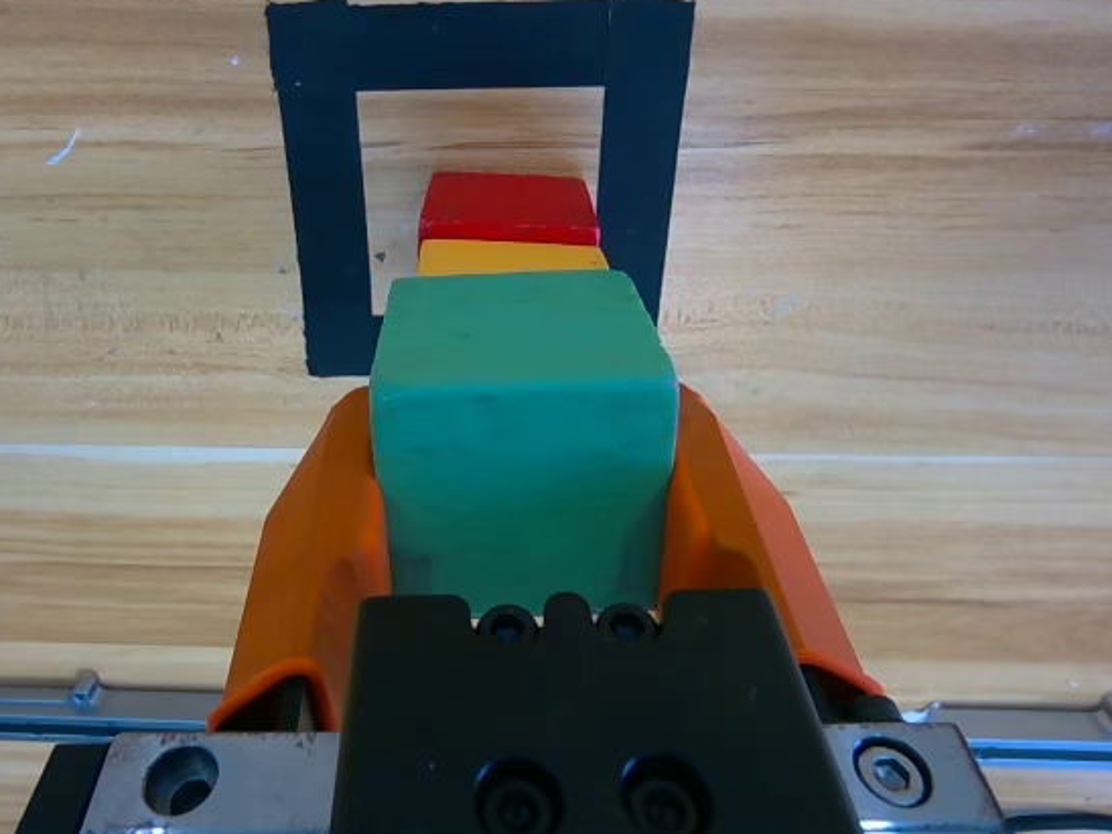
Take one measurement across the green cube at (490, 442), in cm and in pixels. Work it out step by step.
Real size ≈ 4.1 cm
Edges: (374, 446), (675, 436)
Size in the image = sqrt((675 - 374)^2 + (446 - 436)^2) = 301 px
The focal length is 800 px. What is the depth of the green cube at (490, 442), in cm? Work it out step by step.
Distance from the camera = focal length * real size / size in the image = 800 * 4.1 / 301 = 10.9 cm
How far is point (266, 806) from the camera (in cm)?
7.1
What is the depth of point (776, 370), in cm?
23.4
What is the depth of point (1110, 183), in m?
0.204
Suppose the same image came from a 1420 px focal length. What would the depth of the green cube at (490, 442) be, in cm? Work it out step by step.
Distance from the camera = focal length * real size / size in the image = 1420 * 4.1 / 301 = 19.3 cm
